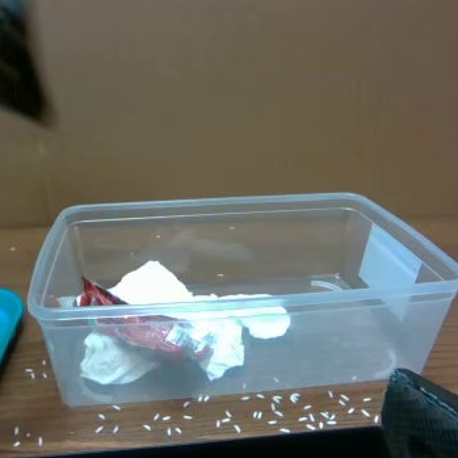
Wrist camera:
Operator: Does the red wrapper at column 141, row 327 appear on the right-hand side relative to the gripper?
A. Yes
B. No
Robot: B
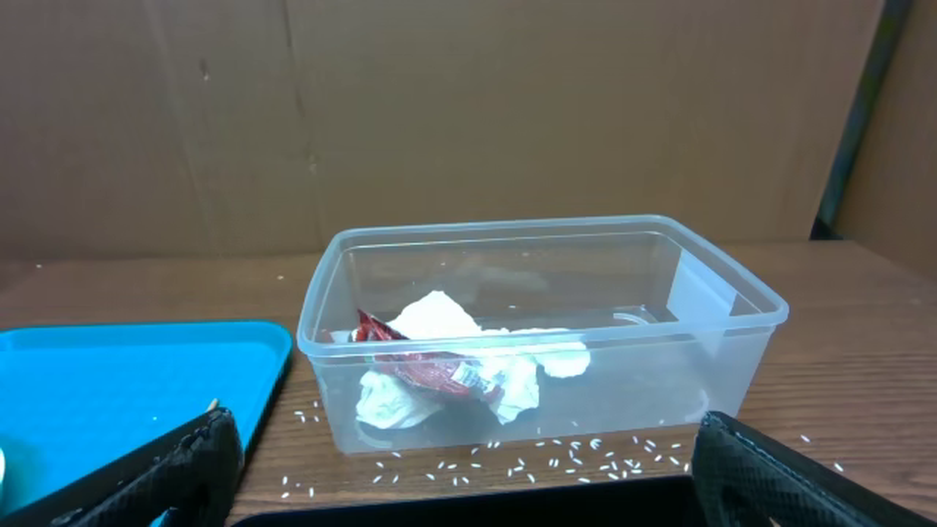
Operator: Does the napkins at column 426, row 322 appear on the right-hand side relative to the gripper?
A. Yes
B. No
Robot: B
